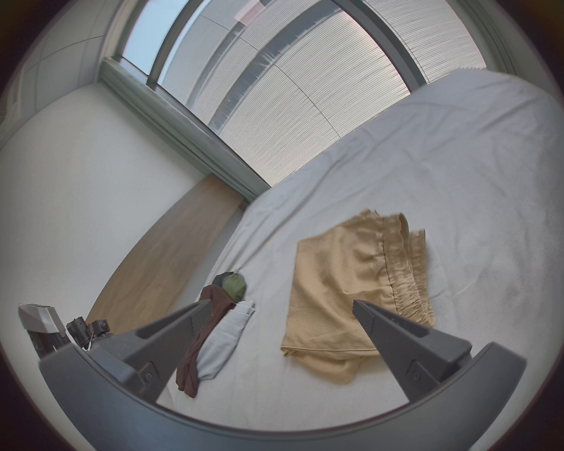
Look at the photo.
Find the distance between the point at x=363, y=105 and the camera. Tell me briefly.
About 76.2 centimetres from the camera.
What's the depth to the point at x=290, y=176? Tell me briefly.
Depth: 104.5 centimetres.
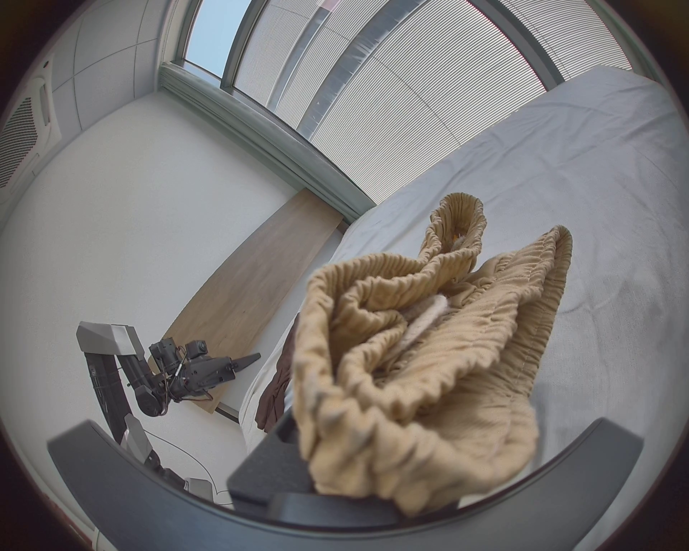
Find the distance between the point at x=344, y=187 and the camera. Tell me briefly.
About 122.7 centimetres from the camera.
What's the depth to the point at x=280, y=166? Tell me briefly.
Depth: 124.6 centimetres.
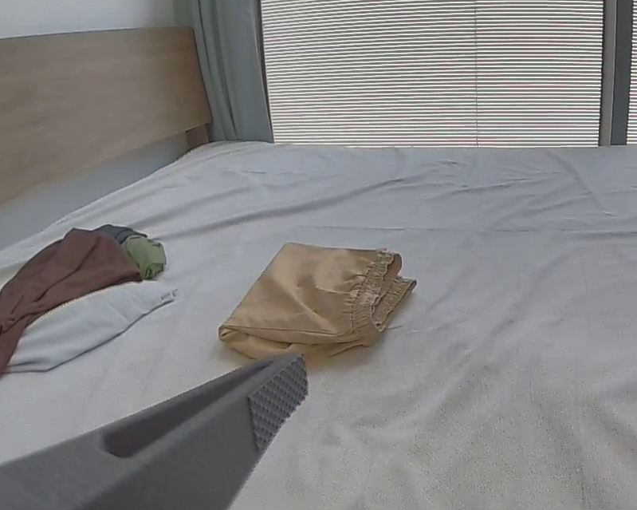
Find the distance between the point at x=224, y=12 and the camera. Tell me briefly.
About 146.0 centimetres from the camera.
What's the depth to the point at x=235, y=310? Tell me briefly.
Depth: 66.2 centimetres.
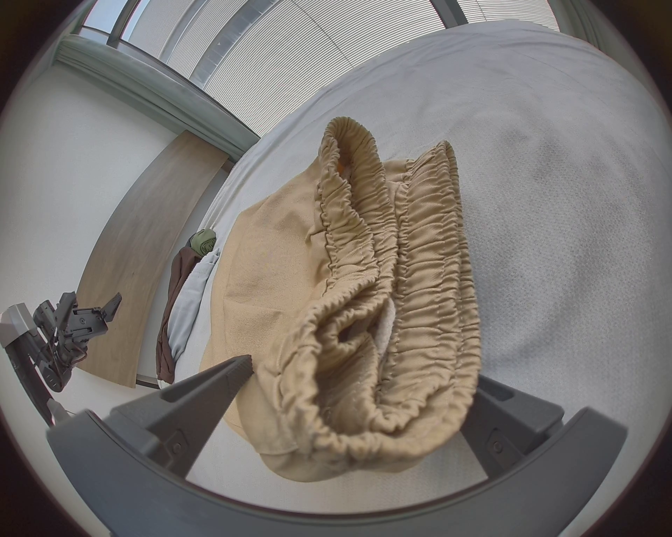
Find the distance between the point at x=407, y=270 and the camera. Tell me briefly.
About 7.4 centimetres from the camera.
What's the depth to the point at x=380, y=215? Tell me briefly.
Depth: 8.7 centimetres.
